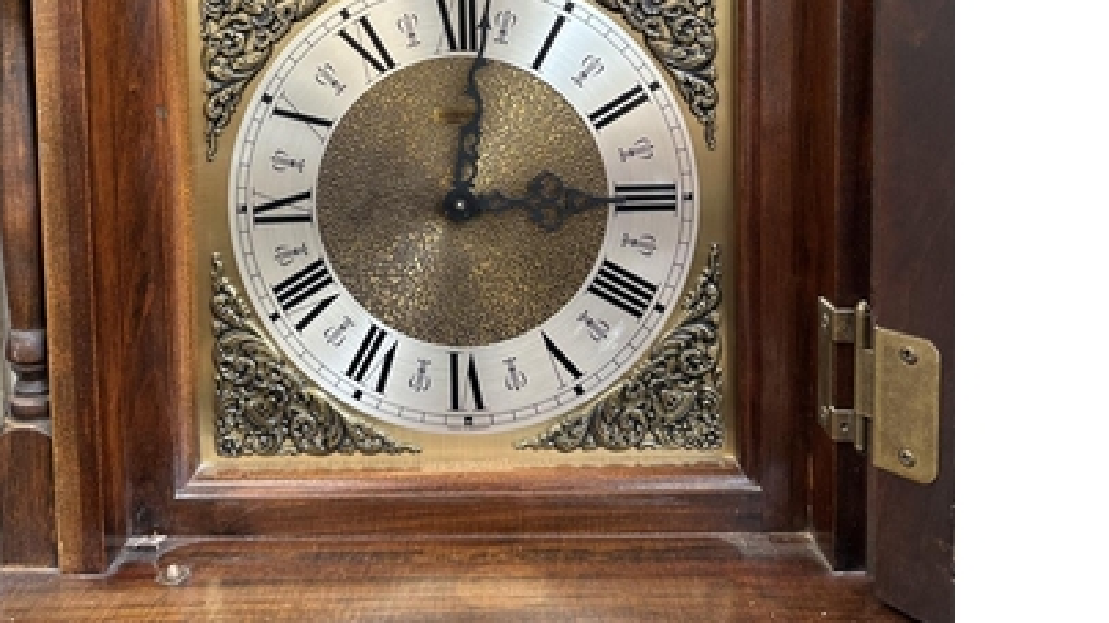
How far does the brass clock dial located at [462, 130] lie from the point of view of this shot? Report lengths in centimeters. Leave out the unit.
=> 81.3
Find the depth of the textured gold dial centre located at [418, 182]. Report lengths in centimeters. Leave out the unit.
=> 81.4
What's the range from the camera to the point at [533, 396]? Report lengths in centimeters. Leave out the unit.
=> 82.1
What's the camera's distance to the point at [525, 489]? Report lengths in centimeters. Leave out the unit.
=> 81.5
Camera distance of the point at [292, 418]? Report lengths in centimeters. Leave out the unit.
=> 82.5
